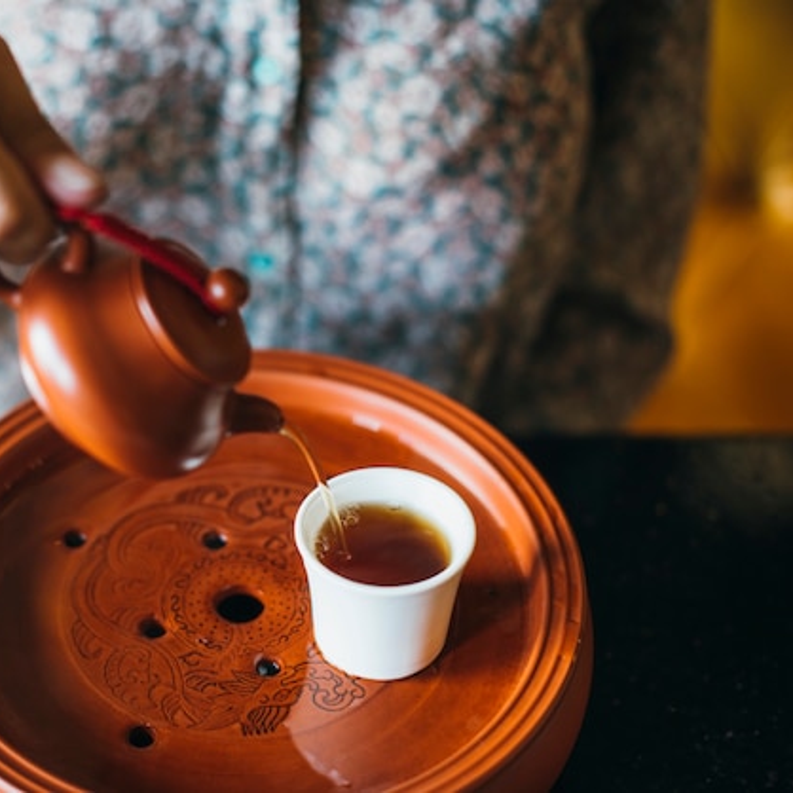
From the image, the width of the clay teapot is estimated at 3 inches.
